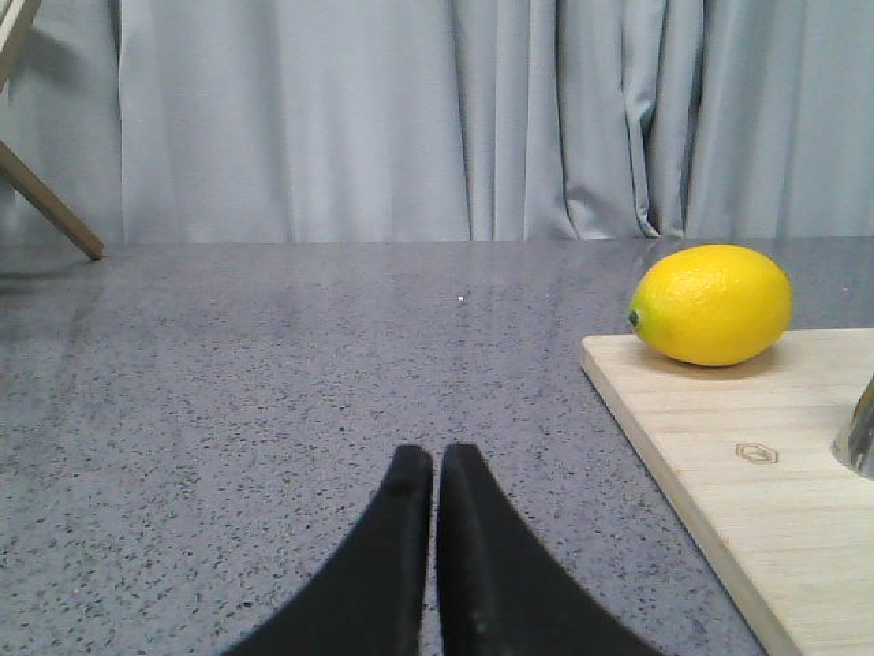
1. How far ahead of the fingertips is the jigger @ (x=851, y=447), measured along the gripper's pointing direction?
14.3 centimeters
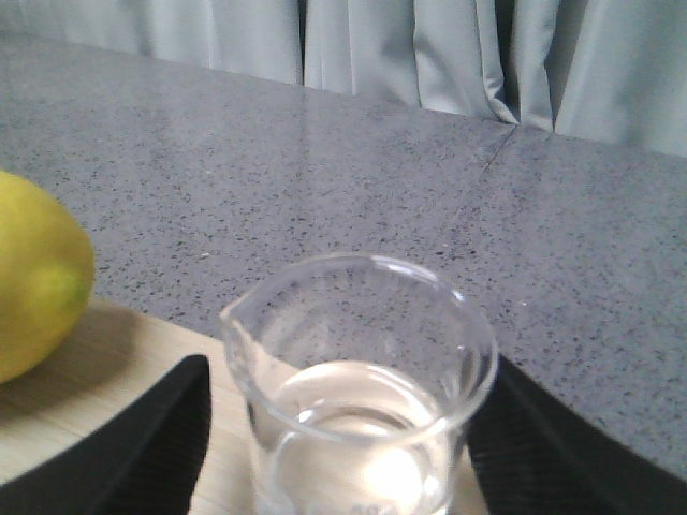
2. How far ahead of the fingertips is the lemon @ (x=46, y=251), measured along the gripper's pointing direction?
3.0 centimeters
